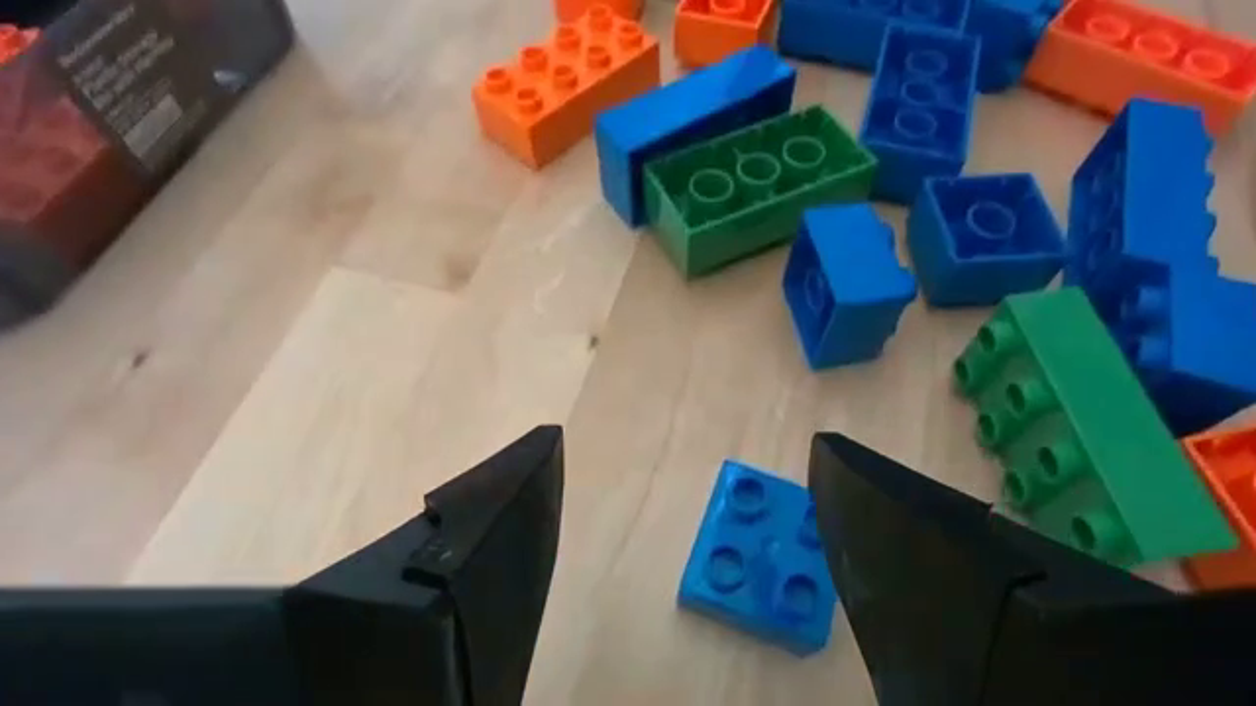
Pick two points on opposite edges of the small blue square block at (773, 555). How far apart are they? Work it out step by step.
Actual size: about 3.6 cm
Edges: (746, 632), (799, 485)
Apparent size = sqrt((799 - 746)^2 + (632 - 485)^2) = 156 px
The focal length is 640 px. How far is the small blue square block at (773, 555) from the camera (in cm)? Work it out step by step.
Depth = focal length * actual size / apparent size = 640 * 3.6 / 156 = 14.8 cm
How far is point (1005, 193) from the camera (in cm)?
18.5
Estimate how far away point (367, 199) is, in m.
0.224
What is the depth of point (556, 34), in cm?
23.3
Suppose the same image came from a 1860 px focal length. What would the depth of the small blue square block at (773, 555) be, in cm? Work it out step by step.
Depth = focal length * actual size / apparent size = 1860 * 3.6 / 156 = 42.9 cm
